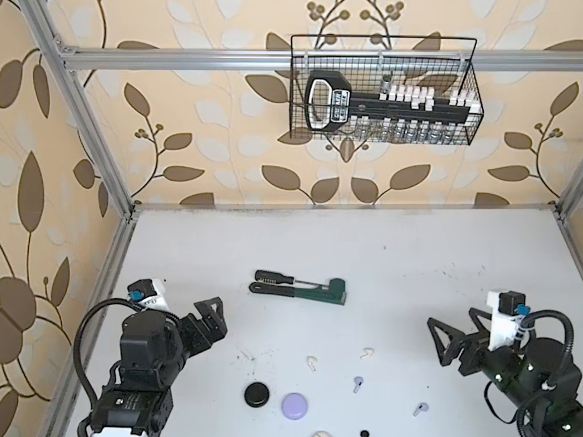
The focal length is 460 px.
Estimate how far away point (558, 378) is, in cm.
57.7
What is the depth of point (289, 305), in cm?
104.2
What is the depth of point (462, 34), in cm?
91.5
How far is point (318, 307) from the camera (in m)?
1.026
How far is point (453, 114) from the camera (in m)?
0.837
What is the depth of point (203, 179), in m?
1.194
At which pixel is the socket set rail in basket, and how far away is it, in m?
(397, 110), 0.846 m
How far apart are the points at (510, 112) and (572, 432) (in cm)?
71.6
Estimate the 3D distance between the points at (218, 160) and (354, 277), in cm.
44.7
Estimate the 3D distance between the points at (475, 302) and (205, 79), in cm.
77.2
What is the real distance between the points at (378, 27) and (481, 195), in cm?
54.2
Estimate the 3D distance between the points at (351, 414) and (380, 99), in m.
0.595
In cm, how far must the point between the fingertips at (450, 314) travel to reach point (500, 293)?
12.3
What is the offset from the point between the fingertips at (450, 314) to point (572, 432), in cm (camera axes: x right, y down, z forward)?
9.9, 12.6, -19.9
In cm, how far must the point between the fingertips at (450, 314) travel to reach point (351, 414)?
27.7
